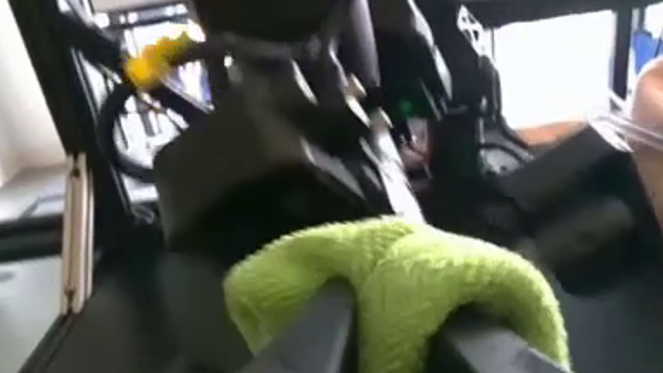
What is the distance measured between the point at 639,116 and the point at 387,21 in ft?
0.843

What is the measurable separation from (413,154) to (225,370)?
1.031ft

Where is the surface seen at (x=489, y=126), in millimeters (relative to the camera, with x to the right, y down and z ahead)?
(166, -62, 590)

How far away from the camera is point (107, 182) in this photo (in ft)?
1.813

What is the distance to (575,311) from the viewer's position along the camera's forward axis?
385mm

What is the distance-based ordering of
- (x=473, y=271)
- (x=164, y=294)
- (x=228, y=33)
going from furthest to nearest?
1. (x=164, y=294)
2. (x=228, y=33)
3. (x=473, y=271)

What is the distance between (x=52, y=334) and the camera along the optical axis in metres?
0.458

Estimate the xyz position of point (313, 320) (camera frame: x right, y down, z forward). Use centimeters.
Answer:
(-0.3, 2.0, 8.3)

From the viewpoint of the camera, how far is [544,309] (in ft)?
0.275

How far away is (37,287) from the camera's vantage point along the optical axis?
237.2 centimetres

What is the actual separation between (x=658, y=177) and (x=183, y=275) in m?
0.402

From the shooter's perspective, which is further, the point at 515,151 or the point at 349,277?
the point at 515,151

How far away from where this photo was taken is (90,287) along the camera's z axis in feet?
1.661

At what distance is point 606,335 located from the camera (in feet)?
1.172

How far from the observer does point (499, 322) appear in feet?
0.276

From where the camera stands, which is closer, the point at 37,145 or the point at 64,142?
the point at 64,142

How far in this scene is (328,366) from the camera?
2.70 inches

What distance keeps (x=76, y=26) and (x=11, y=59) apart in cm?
292.3

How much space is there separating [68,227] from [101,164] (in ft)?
0.227

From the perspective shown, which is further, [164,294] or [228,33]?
[164,294]

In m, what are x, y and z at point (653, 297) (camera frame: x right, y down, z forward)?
(0.224, 0.077, 0.383)

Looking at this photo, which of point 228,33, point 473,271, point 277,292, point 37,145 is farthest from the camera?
point 37,145
